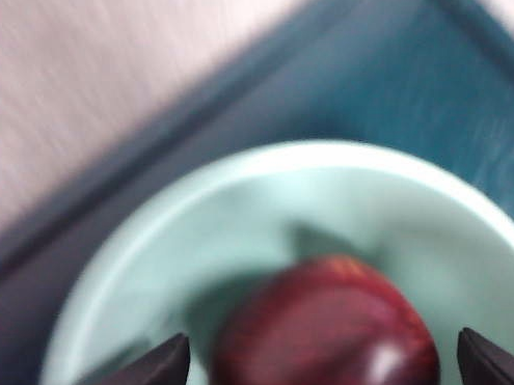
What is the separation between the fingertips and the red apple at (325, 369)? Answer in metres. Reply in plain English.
Distance from the claw tips to the red apple at (325, 369) is estimated at 0.017 m.
